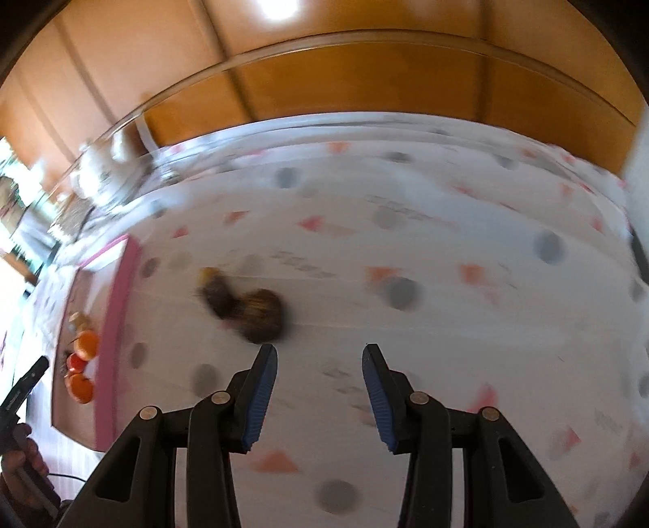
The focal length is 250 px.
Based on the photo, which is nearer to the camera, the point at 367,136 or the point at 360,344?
the point at 360,344

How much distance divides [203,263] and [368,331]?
0.193 m

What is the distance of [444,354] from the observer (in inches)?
6.64

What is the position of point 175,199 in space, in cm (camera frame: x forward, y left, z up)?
(32.0, 21.9, 12.8)

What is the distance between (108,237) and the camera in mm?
346

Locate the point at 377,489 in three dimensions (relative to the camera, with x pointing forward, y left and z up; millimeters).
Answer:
(127, -41, -144)

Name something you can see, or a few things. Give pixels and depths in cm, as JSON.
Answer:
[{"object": "tray", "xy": [118, 309], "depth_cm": 23.9}, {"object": "patterned cloth", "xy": [446, 244], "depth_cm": 21.3}, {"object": "brown lumps", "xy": [252, 309], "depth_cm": 19.2}]

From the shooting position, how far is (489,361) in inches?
6.12

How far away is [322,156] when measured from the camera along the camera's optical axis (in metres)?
0.277

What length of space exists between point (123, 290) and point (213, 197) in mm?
180

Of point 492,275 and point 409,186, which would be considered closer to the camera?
point 492,275

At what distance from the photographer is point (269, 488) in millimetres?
138

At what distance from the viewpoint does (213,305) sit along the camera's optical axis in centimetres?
19.7

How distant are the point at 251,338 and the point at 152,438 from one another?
14.1cm

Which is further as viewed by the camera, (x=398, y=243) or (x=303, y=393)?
(x=398, y=243)

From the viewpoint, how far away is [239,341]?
0.207 m

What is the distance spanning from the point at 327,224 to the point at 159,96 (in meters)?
0.460

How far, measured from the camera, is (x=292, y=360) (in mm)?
191
